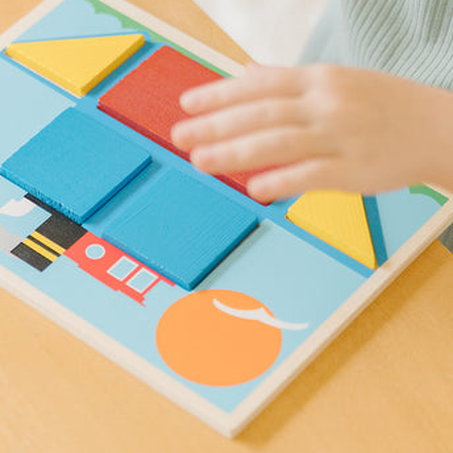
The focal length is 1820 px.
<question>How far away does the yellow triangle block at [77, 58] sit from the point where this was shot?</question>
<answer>Approximately 660 millimetres.</answer>
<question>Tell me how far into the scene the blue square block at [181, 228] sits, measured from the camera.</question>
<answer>About 610 millimetres from the camera.</answer>
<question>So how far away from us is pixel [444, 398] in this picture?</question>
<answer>Roughly 575 millimetres from the viewpoint.</answer>
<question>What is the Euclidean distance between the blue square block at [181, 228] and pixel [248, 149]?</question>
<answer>Approximately 63 millimetres.</answer>
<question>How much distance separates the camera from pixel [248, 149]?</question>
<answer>554 millimetres from the camera.</answer>
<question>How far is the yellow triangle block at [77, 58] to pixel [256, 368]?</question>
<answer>It's about 145 millimetres.</answer>
